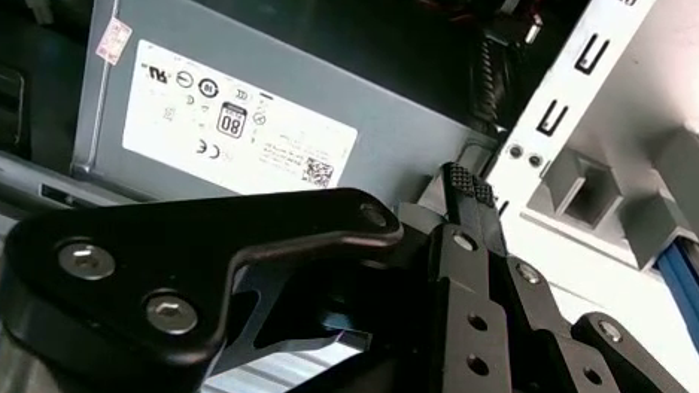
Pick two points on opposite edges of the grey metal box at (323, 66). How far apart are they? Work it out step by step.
Actual size ≈ 14.5 cm
Endpoints: (88, 62), (468, 69)
Size in pixels = √((468 - 88)² + (69 - 62)²) = 380 px
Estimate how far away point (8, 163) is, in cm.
21.0
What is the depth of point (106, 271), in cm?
7.3
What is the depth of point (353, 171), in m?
0.215
